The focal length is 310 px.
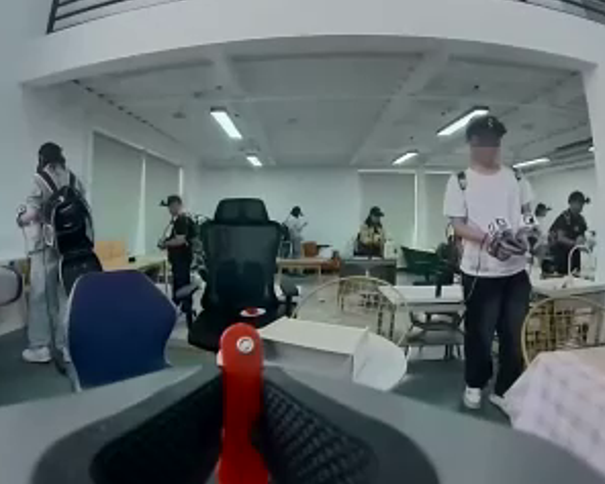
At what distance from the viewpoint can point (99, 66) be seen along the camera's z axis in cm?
202.1

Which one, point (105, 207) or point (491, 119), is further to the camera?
point (105, 207)

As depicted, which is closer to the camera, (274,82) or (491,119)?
(491,119)

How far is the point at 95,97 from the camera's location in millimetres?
3120

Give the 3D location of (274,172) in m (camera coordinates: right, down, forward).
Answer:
(-0.450, -1.170, 5.092)

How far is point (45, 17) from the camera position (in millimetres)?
2039

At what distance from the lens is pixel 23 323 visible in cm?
212.9

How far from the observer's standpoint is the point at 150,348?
1.095m

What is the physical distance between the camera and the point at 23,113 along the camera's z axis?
81.60 inches

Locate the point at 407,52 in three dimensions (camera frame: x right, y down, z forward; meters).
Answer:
(1.044, -1.753, 2.595)

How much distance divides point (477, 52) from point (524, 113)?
2.556 m

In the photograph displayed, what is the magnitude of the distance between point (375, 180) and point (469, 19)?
11.397ft

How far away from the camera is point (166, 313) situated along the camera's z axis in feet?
3.778

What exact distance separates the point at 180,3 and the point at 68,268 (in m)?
2.200

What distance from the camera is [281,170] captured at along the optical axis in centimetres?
508.9

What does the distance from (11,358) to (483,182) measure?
3325 millimetres

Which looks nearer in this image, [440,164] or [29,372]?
[29,372]
